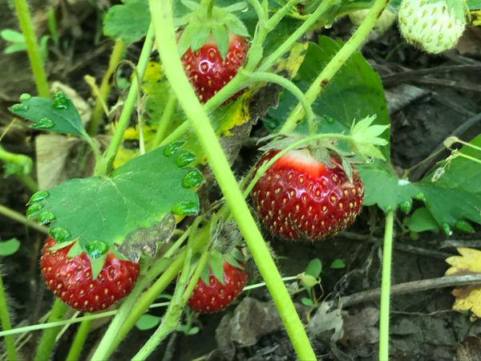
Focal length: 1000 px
> What's the distance from my viewpoint to the surface at [411, 247]? [inches] Just the number.
14.4
> Let me know the depth of the green leaf @ [120, 200]. [inches] Just the number.
10.2
> Can you tell how far the strawberry @ [306, 196] is from the camera? [inches] Just the number.
10.8
> Find the depth of the strawberry stem @ [127, 108]. [inches] Just the number.
11.4
> how far is the green leaf @ [120, 200] from the surface at [411, 247] in real life
[inches] Just the number.
5.6
> How far from the camera would you say the surface at [139, 191] is? [inches] Just the number.
10.3
> Compare the depth of the surface at [474, 156] and the surface at [70, 126]. Which is farther?
surface at [474, 156]
> How much distance lies between the surface at [70, 126] and the strawberry stem @ [127, 108], point to point? [inches] Just the number.
0.7
